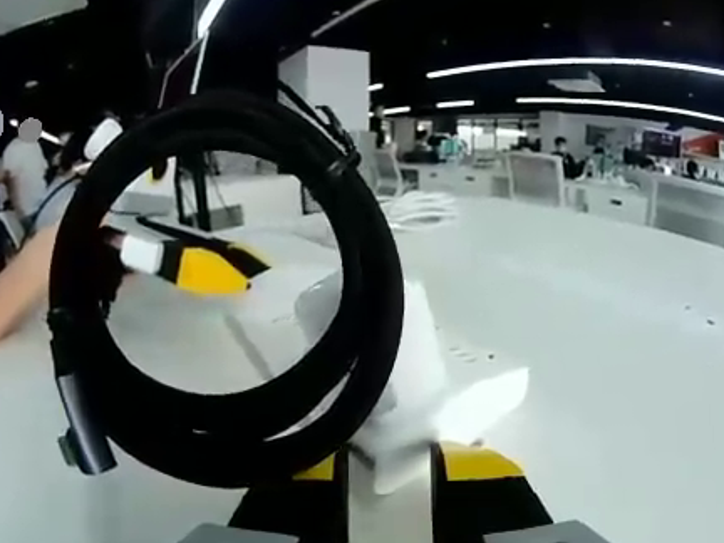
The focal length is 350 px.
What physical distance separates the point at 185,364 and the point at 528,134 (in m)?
5.680

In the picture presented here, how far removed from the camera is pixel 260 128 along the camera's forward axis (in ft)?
0.269

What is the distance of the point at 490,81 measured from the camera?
4650 millimetres

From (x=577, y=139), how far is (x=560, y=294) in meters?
5.324

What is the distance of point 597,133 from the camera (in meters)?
4.010

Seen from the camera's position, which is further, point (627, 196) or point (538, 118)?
point (538, 118)

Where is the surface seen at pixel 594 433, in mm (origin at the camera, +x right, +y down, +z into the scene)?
(109, 76, 129)

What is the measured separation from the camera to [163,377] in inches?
7.50

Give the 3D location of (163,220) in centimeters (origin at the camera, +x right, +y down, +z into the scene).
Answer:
(-17.9, -4.8, 28.4)

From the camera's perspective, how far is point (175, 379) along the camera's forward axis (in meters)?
0.190

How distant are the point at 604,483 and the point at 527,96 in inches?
226.74

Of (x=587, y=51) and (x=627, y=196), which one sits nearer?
(x=627, y=196)

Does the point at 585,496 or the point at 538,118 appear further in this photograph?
the point at 538,118

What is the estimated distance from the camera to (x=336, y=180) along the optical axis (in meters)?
0.087

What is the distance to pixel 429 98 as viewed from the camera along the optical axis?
5193 millimetres

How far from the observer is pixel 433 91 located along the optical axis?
5127 mm

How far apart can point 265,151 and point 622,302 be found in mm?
324
